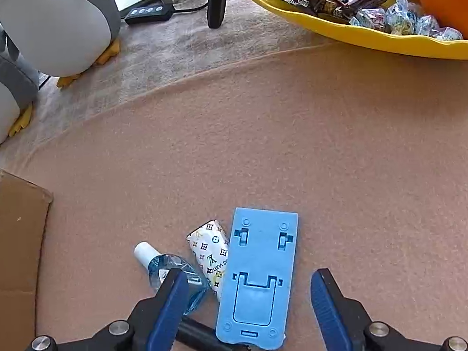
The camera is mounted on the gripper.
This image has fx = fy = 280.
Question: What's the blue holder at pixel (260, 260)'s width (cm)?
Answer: 3.6 centimeters.

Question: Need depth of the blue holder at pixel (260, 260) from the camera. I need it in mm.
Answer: 150 millimeters.

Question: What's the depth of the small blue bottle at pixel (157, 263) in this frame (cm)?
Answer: 16.4 centimeters.

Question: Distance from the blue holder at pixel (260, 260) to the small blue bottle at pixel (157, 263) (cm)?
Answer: 6.5 centimeters.

